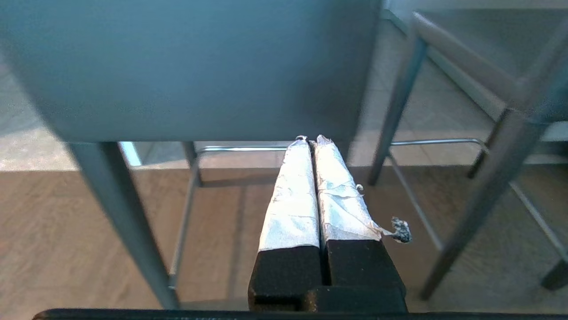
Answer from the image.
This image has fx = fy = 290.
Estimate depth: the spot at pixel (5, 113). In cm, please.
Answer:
126.2 cm
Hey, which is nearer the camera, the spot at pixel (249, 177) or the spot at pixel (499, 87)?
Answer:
the spot at pixel (499, 87)
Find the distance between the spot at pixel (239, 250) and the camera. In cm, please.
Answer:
82.1 cm
